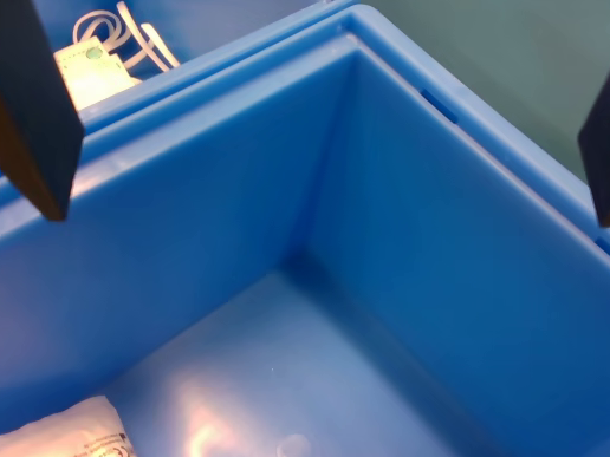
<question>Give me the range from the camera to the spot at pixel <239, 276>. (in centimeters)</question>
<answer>28.3</answer>
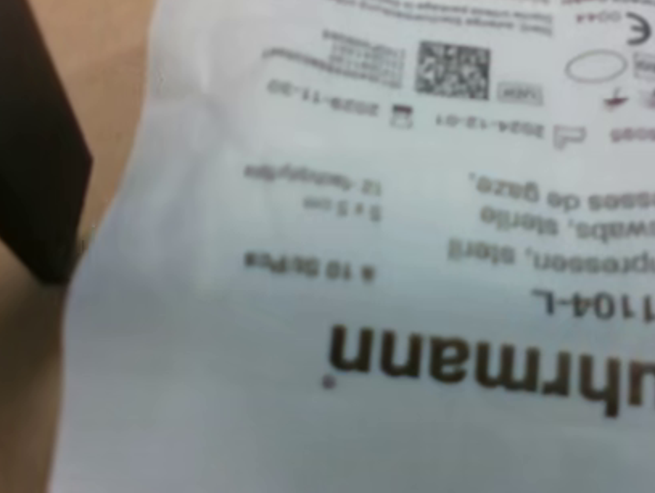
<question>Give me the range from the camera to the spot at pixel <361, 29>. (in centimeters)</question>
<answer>11.3</answer>
